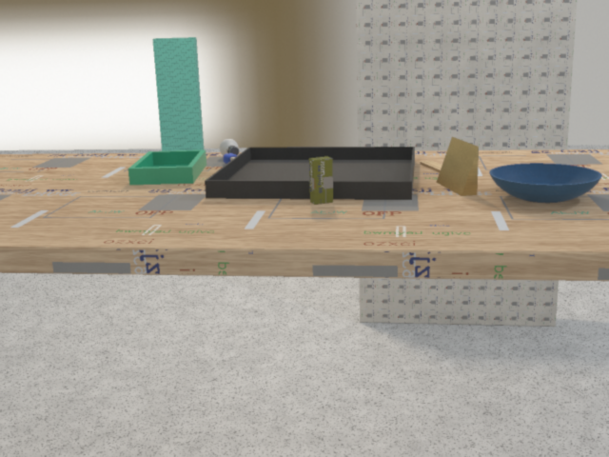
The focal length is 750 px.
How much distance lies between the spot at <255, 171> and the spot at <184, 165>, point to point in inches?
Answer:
5.4 inches
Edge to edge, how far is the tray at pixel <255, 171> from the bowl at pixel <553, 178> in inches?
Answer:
3.8 inches
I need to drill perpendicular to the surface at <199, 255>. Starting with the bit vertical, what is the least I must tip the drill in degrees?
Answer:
89°
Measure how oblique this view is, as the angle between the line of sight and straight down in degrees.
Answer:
74°
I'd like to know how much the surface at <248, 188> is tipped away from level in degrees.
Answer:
90°
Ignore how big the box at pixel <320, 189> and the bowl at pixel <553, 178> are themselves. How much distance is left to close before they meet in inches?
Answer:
7.7 inches
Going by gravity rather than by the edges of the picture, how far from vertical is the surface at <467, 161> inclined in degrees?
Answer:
19°
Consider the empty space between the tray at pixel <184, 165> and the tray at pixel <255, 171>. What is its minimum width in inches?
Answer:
1.7 inches
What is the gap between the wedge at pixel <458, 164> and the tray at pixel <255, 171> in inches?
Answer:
1.2 inches
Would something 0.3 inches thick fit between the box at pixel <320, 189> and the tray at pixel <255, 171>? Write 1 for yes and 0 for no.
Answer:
0
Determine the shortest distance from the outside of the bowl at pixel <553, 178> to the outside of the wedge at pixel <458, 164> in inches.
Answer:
0.6 inches
